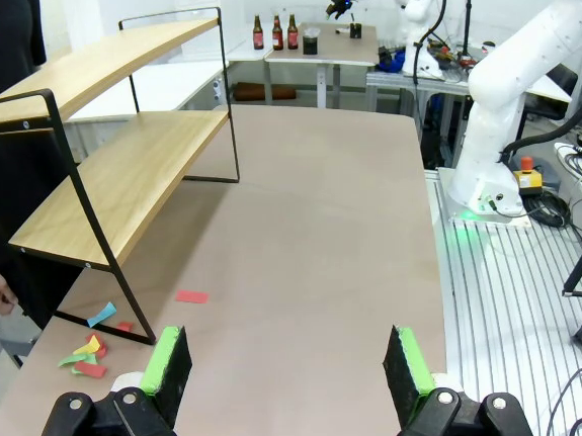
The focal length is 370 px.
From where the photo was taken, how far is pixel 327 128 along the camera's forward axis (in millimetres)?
946

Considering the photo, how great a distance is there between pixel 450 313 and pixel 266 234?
39.3 centimetres

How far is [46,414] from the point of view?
36.7 centimetres

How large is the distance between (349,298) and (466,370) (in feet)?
0.894

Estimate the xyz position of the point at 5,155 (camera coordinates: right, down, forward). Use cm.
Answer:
(-52.4, -12.0, 52.5)

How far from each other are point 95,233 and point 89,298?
0.264 meters

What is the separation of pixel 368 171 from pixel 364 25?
7.574 ft

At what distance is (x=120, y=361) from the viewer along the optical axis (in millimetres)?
442

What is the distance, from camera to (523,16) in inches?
95.27

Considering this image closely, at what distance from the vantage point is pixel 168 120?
64.7 cm

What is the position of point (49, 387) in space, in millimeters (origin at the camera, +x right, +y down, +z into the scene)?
(-341, 238, 399)

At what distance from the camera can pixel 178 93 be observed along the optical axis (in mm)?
1233

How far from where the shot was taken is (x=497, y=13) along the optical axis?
2482 mm

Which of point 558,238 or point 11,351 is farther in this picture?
point 11,351

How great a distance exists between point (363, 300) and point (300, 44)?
198.8cm

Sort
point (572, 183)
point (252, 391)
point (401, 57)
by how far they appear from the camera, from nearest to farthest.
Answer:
point (252, 391) < point (572, 183) < point (401, 57)

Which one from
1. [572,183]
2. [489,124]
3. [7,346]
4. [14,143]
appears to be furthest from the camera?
[7,346]

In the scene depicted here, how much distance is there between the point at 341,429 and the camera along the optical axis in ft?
1.233

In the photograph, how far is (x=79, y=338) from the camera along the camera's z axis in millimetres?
469

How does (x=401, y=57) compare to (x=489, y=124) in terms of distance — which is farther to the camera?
(x=401, y=57)

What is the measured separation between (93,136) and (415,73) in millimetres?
1566

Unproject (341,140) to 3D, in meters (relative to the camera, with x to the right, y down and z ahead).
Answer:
(0.127, -0.195, 0.900)
